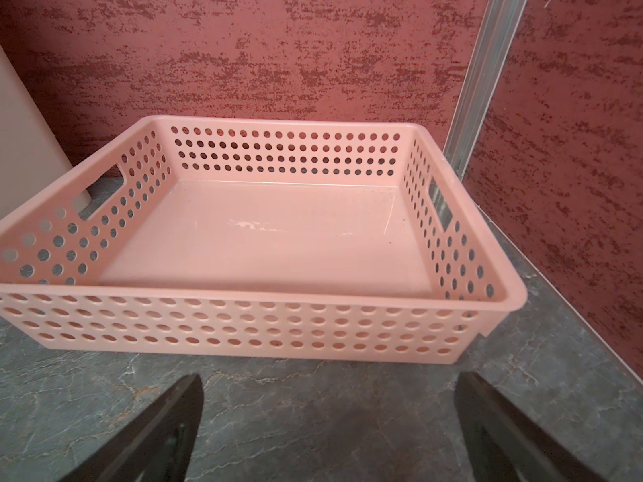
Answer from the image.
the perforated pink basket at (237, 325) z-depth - 172 mm.
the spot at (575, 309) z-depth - 294 mm.
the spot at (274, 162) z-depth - 353 mm.
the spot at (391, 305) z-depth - 149 mm.
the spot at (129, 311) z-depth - 168 mm.
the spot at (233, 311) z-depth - 160 mm.
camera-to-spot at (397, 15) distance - 341 mm.
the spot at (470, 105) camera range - 397 mm.
